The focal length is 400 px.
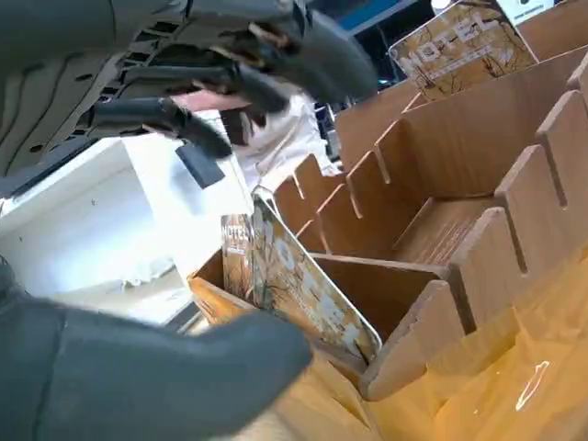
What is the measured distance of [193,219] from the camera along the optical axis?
1.589ft

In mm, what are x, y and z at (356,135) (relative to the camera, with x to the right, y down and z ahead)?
(41, -57, 270)

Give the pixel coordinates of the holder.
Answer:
(521,185)

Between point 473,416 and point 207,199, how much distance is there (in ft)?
1.41

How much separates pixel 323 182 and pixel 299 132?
55.1cm

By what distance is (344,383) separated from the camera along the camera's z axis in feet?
0.32

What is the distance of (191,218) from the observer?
48.3 cm

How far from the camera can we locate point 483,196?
0.20 m

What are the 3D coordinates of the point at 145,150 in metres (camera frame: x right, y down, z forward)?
(-0.174, -0.082, 0.455)

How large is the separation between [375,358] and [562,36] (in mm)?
159

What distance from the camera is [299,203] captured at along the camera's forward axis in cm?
27.5

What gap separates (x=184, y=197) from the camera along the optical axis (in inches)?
18.84

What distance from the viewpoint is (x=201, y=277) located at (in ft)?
0.82

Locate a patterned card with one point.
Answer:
(297, 286)

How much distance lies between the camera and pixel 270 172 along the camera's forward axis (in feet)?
2.58
